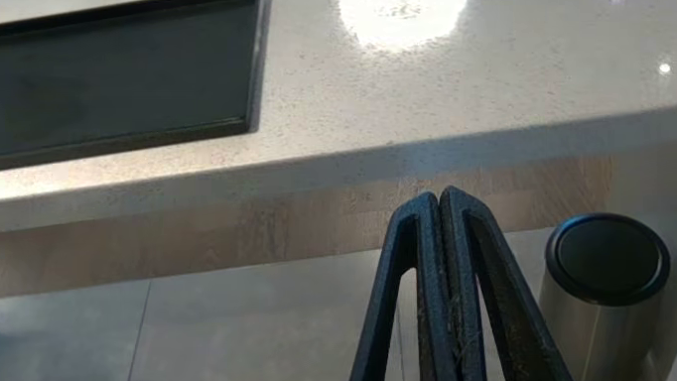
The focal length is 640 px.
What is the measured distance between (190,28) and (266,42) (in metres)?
0.094

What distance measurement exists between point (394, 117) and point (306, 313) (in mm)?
946

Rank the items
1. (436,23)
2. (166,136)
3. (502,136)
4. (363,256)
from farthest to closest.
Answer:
(363,256) → (436,23) → (166,136) → (502,136)

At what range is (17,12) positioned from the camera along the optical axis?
80.2cm

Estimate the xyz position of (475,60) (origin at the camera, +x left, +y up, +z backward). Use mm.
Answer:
(-125, 117, -577)

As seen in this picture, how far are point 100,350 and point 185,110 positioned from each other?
3.381ft

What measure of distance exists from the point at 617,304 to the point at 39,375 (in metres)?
1.221

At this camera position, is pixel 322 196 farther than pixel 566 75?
Yes

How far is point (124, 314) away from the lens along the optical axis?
1.507m

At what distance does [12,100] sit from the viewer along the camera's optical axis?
2.149 feet

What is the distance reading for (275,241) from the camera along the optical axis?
158.6 cm

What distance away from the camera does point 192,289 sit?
1.522 meters

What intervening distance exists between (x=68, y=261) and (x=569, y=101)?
1.463 m

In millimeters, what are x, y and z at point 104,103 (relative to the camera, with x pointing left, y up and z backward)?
(220, 80, -623)

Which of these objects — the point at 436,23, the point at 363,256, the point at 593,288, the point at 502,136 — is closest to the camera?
the point at 502,136

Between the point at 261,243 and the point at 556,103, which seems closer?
the point at 556,103

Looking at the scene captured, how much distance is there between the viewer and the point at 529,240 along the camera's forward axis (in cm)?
145.5

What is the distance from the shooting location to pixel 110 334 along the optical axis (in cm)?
146.6

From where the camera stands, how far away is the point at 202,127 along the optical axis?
1.823 feet

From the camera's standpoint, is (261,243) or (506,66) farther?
(261,243)

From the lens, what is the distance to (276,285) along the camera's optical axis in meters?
1.486

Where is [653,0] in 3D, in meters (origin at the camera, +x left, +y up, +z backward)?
(-0.303, 0.183, -0.600)

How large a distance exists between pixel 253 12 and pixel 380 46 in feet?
0.523
